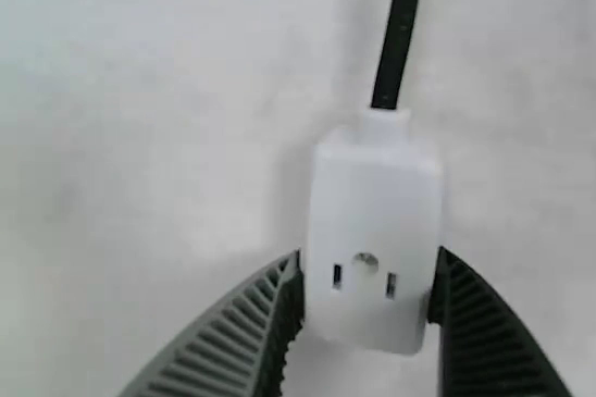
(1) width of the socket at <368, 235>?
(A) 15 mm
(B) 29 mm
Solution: (B)
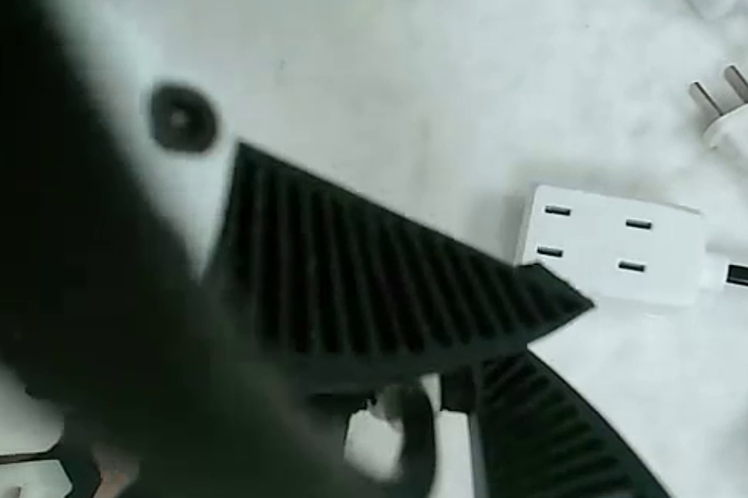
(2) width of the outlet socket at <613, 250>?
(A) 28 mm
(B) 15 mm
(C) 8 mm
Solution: (A)
